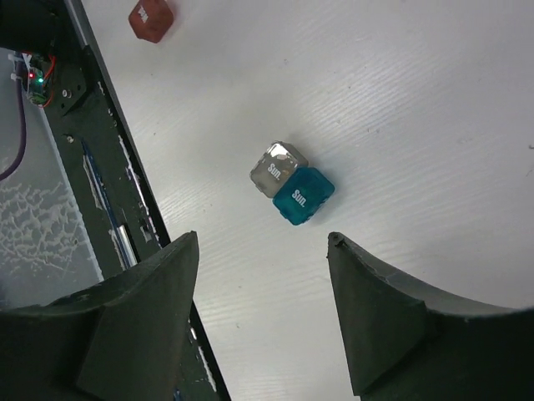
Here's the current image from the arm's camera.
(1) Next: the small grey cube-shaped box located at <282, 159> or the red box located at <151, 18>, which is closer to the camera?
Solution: the small grey cube-shaped box
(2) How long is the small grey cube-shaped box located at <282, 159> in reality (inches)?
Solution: 1.6 inches
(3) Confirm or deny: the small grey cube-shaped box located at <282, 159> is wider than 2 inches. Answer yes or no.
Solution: no
